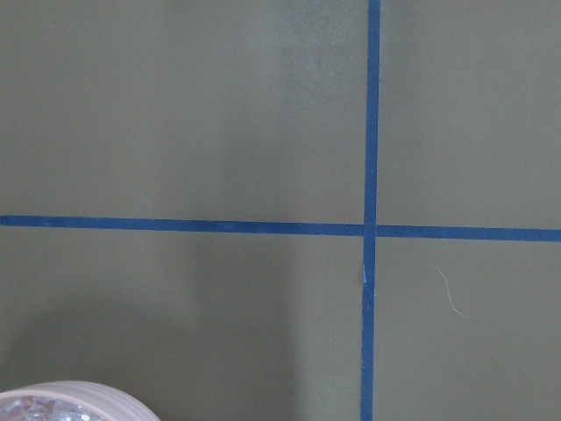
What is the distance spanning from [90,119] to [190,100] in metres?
0.095

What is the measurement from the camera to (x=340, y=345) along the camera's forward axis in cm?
34.2

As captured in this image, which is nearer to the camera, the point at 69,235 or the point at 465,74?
the point at 465,74

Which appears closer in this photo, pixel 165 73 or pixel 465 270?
pixel 465 270

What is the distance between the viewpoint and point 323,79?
1.163 feet

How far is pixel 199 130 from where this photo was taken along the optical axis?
1.189ft

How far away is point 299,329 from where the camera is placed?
346mm

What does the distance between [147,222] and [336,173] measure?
17.3 cm

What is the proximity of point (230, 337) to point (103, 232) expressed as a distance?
0.147 meters

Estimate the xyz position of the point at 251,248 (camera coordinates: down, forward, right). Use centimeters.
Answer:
(3.4, 35.3, -2.7)

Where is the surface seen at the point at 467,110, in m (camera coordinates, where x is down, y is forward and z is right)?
(-0.084, 0.342, 0.157)

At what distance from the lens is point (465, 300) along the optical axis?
33.5 cm

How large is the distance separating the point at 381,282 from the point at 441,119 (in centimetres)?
14.7

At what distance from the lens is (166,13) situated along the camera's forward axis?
370mm

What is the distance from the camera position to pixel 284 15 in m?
0.360

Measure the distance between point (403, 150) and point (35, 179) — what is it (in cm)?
33.4

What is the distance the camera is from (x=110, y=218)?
366 mm

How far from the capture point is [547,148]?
0.335 metres

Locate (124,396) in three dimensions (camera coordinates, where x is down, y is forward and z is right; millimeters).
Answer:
(138, 300, -117)

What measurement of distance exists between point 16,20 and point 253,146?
262mm
